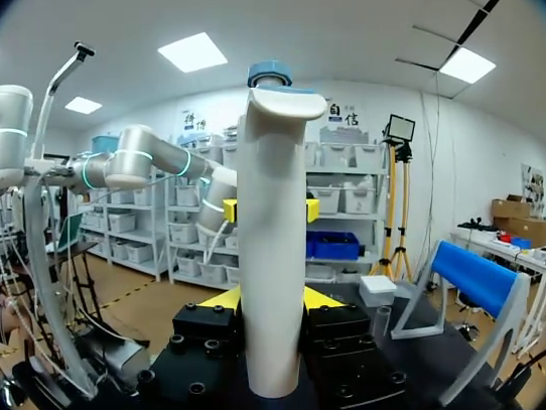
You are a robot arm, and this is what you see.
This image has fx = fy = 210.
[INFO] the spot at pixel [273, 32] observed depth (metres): 1.50
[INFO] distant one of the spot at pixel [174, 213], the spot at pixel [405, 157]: spot at pixel [174, 213]
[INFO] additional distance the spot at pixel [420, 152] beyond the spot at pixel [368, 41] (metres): 0.69
